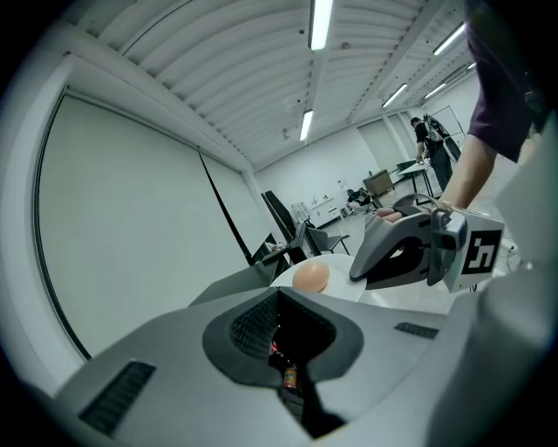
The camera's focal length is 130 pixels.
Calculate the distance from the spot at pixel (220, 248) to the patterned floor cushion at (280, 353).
no patterned floor cushion visible
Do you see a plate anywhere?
yep
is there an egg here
yep
